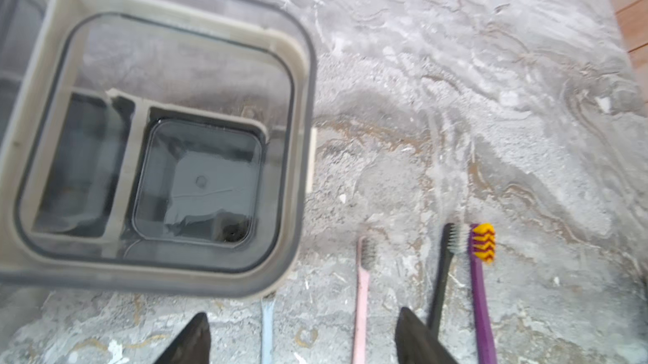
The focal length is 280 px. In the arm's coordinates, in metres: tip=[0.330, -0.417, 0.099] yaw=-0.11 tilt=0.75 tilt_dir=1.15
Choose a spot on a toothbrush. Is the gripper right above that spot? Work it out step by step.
Toothbrush: pixel (367, 254)
Where the gripper would land: (266, 281)
Error right in the image ≈ 0.066 m
Error up in the image ≈ 0.013 m
Image right, in the arm's axes = (cos(yaw), sin(yaw)) = (cos(-0.11), sin(-0.11)) = (0.994, -0.110)
Image up, in the arm's axes = (-sin(yaw), cos(yaw)) = (0.110, 0.994)
Move = error right × image right + error up × image up = 0.066 × (0.994, -0.110) + 0.013 × (0.110, 0.994) = (0.067, 0.006) m
Target = tip + move = (0.330, -0.417) + (0.067, 0.006) = (0.397, -0.411) m
Distance to move = √(0.067² + 0.006²) = 0.067 m
Lined up (within 0.02 m)? 0.067 ≥ 0.02, so no
